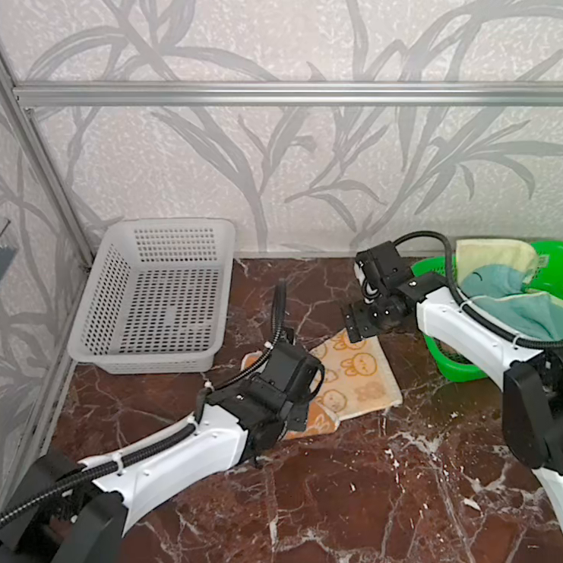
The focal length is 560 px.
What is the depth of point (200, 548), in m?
0.847
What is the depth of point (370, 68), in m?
0.962
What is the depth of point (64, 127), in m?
1.033
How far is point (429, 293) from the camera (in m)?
0.763
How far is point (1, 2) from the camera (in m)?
0.861
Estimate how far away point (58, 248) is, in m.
1.169
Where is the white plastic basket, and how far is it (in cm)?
(157, 301), 115.6 cm
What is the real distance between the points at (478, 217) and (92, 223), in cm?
83.5
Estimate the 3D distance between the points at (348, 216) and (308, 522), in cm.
63.4
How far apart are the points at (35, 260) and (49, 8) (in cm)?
45.1
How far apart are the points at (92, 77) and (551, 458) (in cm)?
92.8
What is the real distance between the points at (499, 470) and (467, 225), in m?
0.552
